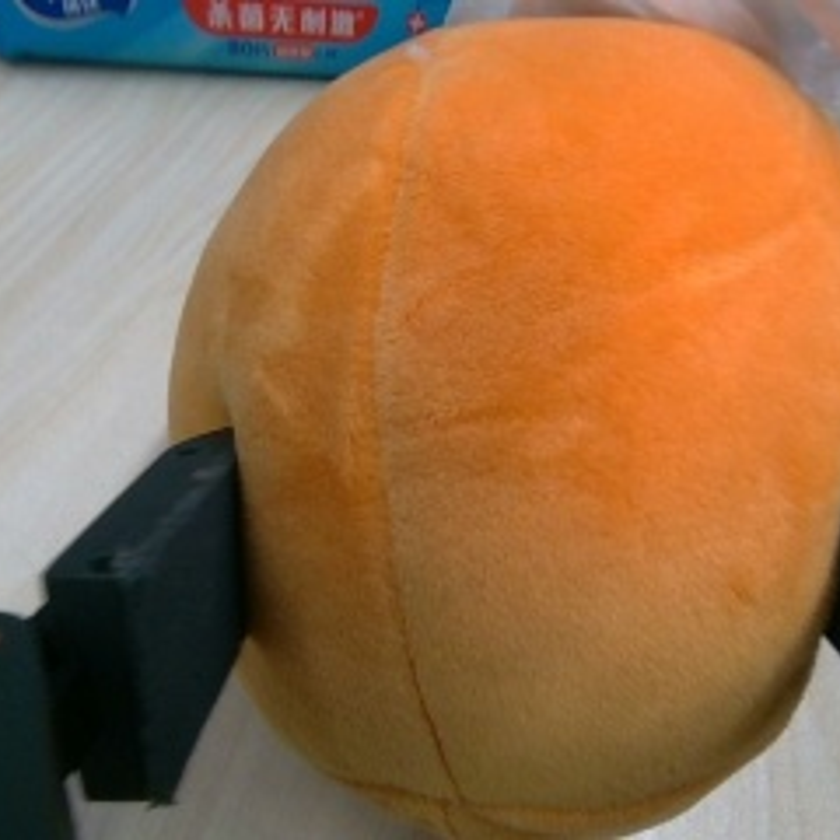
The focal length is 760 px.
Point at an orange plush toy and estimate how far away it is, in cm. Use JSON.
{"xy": [561, 327], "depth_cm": 7.1}
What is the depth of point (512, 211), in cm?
7.3
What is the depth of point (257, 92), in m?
0.259
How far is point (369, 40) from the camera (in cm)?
25.6
